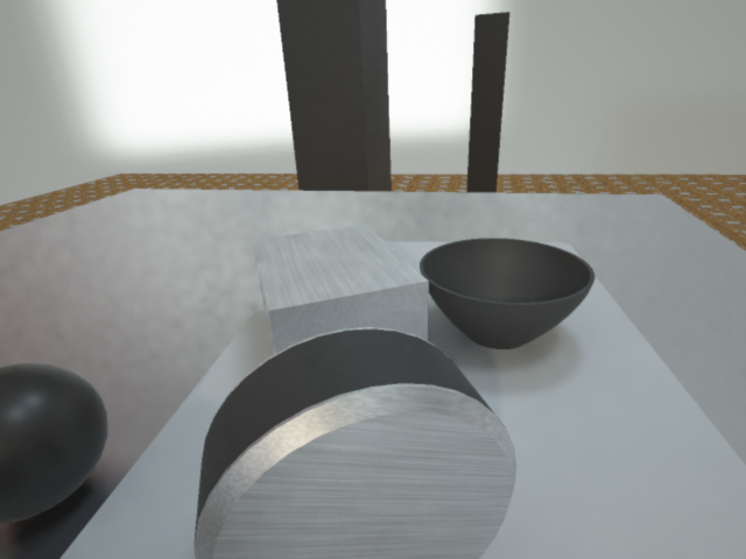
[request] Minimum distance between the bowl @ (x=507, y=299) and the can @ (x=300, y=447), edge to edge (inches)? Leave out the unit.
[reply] 3.0
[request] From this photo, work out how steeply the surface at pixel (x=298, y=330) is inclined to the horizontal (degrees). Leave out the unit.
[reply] 90
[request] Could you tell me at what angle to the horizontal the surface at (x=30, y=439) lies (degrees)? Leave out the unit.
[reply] 63
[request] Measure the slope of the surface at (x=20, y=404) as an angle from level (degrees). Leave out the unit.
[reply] 36
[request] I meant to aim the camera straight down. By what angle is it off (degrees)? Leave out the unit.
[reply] 65
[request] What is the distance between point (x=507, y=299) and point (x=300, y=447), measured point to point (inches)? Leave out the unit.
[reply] 8.8
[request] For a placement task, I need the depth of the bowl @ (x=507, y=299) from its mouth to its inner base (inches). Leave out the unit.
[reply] 1.7
